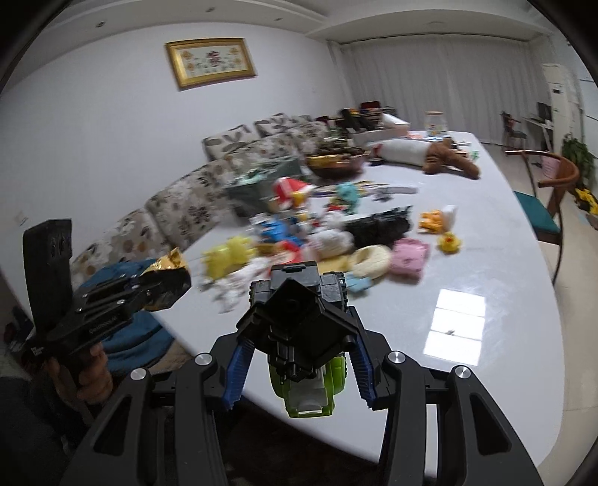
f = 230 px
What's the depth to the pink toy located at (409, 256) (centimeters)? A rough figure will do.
about 28 cm

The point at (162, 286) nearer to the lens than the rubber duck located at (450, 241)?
yes

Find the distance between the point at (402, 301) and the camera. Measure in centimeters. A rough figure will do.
about 26 cm

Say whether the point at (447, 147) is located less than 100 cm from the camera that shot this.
yes

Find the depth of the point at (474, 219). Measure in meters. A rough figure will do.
about 0.34 m

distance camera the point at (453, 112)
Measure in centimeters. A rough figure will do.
about 301 cm

